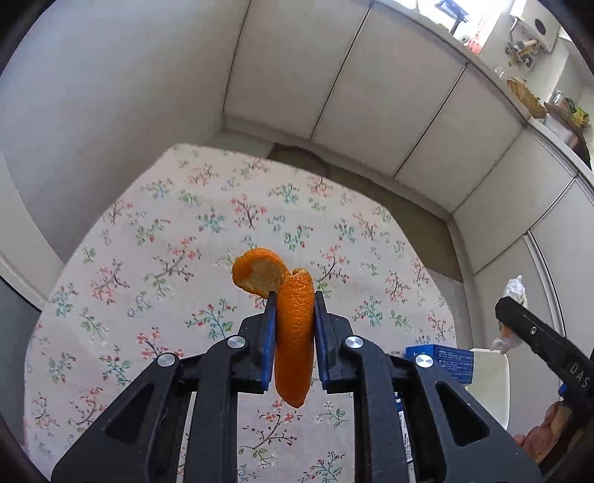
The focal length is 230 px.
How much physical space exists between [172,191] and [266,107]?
683 mm

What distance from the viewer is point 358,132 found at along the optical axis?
2.664 ft

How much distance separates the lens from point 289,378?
0.10m

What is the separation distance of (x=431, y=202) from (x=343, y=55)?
31.17 inches

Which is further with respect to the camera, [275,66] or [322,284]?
[275,66]

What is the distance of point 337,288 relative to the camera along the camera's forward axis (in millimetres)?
298

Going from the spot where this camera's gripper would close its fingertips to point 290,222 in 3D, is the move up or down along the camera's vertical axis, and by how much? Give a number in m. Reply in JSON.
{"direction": "up", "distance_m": 0.064}

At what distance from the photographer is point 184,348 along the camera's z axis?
0.646 ft

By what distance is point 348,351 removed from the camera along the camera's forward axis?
0.241 feet

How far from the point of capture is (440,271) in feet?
2.66

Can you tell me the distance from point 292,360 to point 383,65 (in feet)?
2.89

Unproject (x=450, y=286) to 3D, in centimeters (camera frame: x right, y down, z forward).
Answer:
(64.1, 18.1, 78.7)

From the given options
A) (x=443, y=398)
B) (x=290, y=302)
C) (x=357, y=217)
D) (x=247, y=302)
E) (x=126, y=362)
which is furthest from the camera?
(x=357, y=217)

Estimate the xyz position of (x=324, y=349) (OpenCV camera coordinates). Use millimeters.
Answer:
(10, 38, 76)

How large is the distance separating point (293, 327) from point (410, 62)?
89.3 centimetres

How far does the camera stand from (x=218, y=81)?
2.141ft

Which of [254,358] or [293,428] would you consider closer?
[254,358]

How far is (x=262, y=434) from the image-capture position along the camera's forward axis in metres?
0.17

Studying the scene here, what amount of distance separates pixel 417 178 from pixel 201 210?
940 millimetres

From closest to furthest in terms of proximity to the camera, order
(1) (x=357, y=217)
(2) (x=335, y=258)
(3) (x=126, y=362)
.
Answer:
1. (3) (x=126, y=362)
2. (2) (x=335, y=258)
3. (1) (x=357, y=217)

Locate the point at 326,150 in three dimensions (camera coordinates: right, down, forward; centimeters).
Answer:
(12.8, -39.7, 92.7)

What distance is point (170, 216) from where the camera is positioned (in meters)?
0.28

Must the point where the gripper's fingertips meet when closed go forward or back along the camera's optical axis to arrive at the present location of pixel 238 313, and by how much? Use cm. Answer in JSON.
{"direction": "forward", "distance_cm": 10.9}

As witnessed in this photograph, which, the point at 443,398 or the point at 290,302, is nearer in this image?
the point at 443,398

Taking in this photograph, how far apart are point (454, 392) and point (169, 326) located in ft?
0.81

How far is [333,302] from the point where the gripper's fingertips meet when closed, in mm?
168

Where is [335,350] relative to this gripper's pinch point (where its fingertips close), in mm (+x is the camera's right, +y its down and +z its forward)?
(14, 4, -55)
